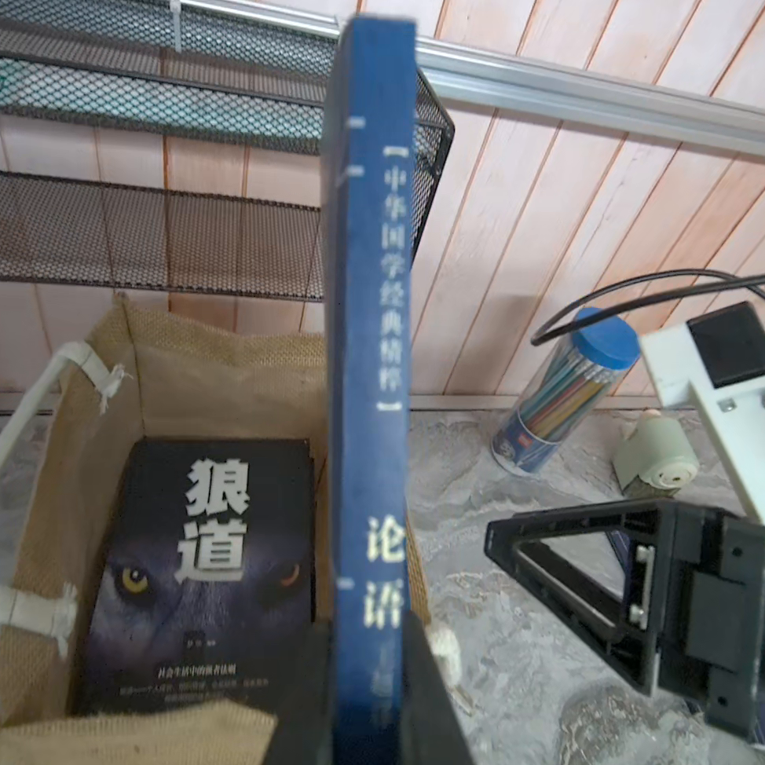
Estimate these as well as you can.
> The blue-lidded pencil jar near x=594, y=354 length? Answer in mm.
Maybe 206 mm.
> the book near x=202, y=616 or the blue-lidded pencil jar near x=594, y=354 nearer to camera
Closer: the book
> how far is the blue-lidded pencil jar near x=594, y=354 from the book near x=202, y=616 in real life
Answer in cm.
That's roughly 38.4 cm.
